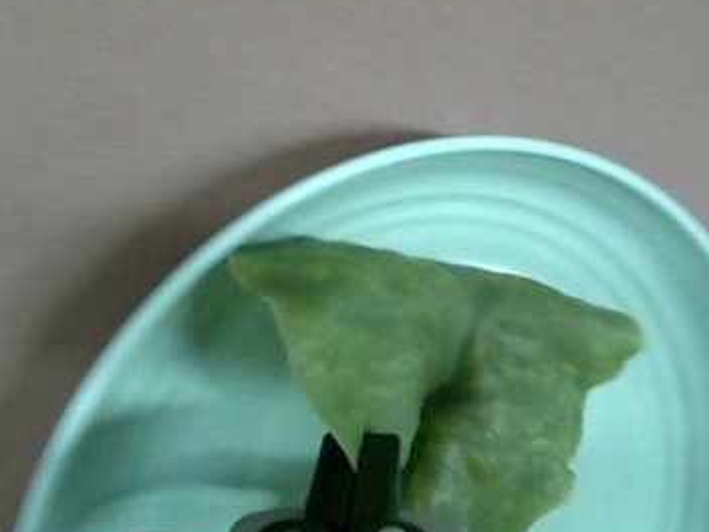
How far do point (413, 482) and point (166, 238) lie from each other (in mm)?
74

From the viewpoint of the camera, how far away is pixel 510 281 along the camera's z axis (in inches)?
6.86

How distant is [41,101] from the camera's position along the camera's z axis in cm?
16.0

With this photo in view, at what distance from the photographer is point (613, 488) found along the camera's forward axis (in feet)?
0.738

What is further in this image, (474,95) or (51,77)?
(474,95)

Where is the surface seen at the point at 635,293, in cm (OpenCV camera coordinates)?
(7.6, 0.7, 20.8)

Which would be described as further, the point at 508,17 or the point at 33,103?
the point at 508,17

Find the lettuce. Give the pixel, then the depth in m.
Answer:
[444,363], 0.163 m

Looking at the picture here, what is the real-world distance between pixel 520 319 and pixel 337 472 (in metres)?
0.052

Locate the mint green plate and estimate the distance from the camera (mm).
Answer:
(683, 319), 213 mm

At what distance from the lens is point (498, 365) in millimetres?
167

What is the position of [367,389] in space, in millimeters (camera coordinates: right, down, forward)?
(3, 24, 155)

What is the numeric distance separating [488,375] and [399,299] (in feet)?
0.085

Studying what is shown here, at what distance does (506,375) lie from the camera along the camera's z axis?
6.56 inches

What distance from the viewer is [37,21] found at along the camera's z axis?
0.158 meters

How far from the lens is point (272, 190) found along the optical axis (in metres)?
0.180

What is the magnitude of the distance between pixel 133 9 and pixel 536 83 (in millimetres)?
102

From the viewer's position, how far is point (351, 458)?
0.152 metres

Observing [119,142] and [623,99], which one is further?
[623,99]
